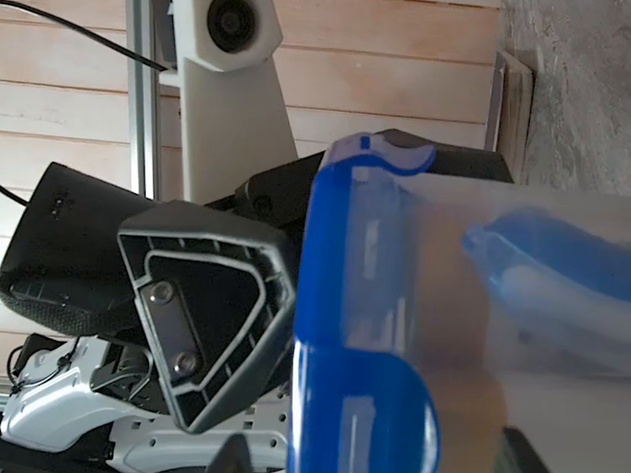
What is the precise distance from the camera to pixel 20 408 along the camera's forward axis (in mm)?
480

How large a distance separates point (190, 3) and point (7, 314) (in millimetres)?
804

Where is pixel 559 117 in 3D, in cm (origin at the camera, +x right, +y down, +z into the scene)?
(17.7, -8.0, 38.1)

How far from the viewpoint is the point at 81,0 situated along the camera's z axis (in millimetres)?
694

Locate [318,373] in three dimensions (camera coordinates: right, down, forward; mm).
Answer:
(1, 22, 104)

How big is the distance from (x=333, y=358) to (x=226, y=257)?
7.1cm

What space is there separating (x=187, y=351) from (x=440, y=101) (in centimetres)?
58.2

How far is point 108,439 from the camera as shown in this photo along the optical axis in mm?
515

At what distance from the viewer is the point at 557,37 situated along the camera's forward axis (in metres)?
0.390

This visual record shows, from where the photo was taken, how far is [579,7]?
346 mm

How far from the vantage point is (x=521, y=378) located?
4.43 inches

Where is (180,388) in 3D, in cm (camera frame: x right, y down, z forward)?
(-3.9, 4.0, 18.1)

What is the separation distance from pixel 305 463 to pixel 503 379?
4.0 cm

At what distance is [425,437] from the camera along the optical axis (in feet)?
0.344

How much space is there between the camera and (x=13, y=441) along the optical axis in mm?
509

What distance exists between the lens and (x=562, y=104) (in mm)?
377
